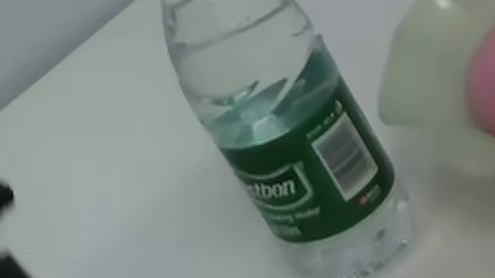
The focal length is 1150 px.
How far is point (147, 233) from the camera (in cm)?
62.8
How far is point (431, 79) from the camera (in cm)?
50.6
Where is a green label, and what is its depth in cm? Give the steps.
Pixel: (297, 183)
Endpoints: (258, 207), (374, 137)
Apparent span = sqrt((374 - 258)^2 + (207 - 137)^2) = 135 px
Actual span ≈ 5.5 cm
Distance = focal length * actual span / apparent span = 1150 * 5.5 / 135 = 46.9 cm
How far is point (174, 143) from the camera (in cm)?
69.8
